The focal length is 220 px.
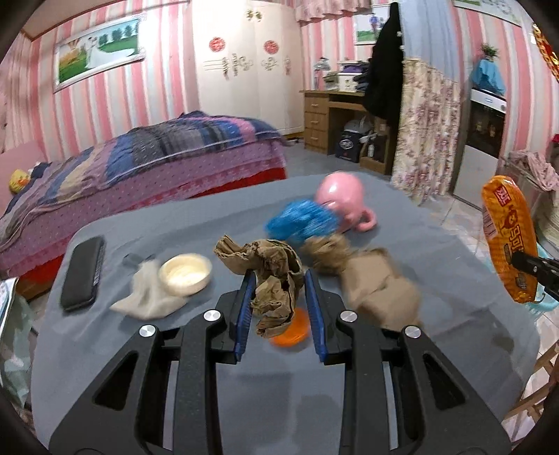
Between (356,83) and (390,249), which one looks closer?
(390,249)

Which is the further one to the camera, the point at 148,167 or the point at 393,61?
the point at 393,61

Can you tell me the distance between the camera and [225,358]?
6.5cm

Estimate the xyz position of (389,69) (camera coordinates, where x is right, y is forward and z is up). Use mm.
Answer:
(827, 1158, 1151)

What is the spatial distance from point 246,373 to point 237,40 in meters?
2.94

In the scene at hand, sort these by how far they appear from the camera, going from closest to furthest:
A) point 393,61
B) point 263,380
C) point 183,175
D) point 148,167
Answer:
point 263,380 < point 148,167 < point 183,175 < point 393,61

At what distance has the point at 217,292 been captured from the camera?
0.24m

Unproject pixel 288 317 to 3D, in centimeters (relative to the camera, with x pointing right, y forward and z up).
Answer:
(0.5, 11.6, -5.5)

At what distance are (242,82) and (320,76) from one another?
1.00 metres

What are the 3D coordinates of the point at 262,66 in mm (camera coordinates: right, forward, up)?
(-222, 2247, 1999)

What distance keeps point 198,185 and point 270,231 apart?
35.77 inches

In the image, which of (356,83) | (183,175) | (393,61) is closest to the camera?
(183,175)

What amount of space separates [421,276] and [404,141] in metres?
1.02

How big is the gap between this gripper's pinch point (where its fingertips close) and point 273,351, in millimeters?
98

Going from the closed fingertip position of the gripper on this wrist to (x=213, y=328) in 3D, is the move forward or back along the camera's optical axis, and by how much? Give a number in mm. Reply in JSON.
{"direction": "back", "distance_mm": 59}

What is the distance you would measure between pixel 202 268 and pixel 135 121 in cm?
293.0

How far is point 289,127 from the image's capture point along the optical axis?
2913 mm

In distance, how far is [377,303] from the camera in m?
0.16

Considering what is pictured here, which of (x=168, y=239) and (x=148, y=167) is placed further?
(x=148, y=167)

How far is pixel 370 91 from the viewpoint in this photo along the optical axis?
1.47 meters

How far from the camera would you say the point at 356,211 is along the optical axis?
300 mm

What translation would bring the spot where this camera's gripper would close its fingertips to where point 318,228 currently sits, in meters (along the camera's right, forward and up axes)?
(0.047, 0.122, 0.028)

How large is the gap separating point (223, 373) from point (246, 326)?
123mm

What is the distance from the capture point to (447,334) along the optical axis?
0.16 m

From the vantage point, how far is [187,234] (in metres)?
0.31

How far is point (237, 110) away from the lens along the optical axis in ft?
7.78

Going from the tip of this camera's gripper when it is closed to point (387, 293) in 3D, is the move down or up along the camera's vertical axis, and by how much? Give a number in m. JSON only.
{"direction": "down", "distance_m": 0.029}
